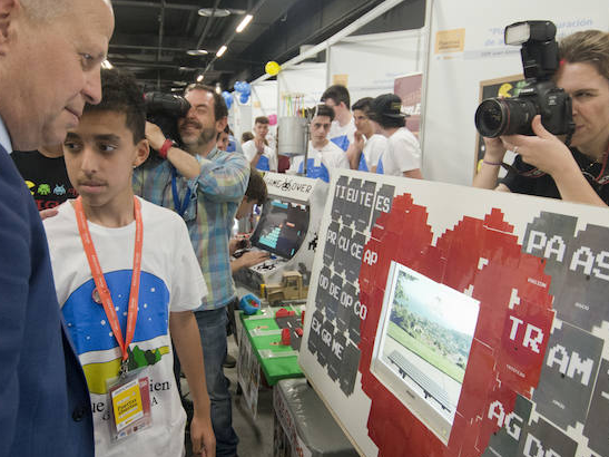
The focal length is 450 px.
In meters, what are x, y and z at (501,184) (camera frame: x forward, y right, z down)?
(1.69, 0.68, -0.15)

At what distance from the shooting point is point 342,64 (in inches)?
215

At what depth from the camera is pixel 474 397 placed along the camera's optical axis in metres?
0.94

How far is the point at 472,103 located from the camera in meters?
2.51

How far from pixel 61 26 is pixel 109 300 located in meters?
0.70

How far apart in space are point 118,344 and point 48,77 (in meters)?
0.73

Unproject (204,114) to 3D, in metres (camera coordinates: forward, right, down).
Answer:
(2.18, -0.50, -0.56)

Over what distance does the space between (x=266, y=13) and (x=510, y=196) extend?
37.6 feet

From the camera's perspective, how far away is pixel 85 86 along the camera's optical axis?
0.71m

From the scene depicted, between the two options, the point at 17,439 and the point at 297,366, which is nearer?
the point at 17,439

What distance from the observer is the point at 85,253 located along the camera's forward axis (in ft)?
3.76

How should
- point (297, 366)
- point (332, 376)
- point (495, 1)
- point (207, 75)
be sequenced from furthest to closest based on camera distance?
point (207, 75) > point (495, 1) > point (297, 366) > point (332, 376)

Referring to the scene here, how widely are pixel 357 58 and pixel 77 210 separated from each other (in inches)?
189

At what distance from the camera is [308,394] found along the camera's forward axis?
1.73 meters

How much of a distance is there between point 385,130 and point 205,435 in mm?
3208

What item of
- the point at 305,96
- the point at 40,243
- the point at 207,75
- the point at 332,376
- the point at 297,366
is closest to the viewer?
the point at 40,243

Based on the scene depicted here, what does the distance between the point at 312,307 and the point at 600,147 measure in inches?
41.5

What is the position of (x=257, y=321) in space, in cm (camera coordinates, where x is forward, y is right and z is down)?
(225, -24, 47)

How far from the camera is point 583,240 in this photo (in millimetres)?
800

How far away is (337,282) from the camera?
1.58m

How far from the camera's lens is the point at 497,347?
0.91 metres

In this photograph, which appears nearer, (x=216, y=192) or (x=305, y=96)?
(x=216, y=192)
